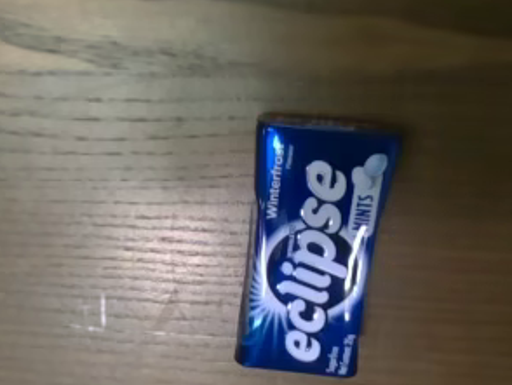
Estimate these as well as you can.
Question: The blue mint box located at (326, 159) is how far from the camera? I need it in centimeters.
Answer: 15.3 centimeters.

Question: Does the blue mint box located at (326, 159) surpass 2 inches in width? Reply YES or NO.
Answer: NO.

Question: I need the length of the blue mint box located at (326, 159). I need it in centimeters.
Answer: 7.6 centimeters.

